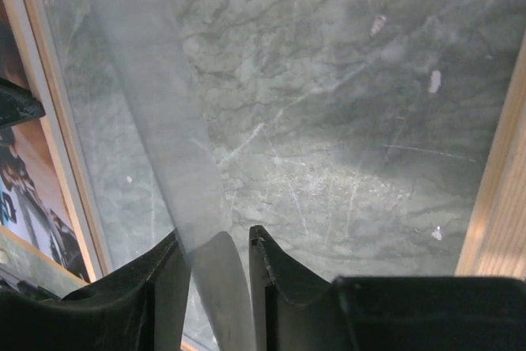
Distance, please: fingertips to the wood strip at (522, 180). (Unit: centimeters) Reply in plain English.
The wood strip at (522, 180) is 11.7 cm away.
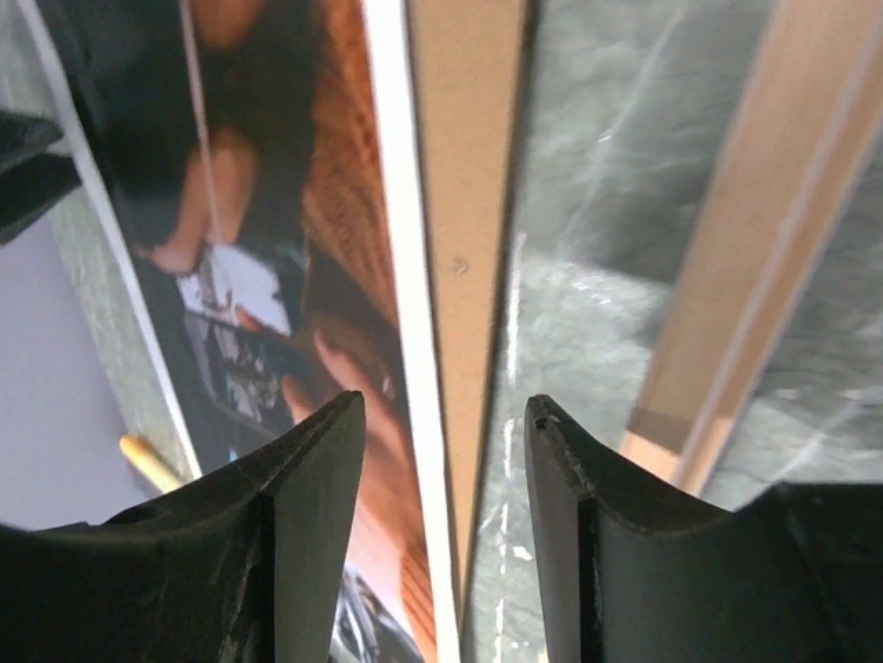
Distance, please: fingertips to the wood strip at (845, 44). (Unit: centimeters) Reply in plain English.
The wood strip at (845, 44) is 11.0 cm away.
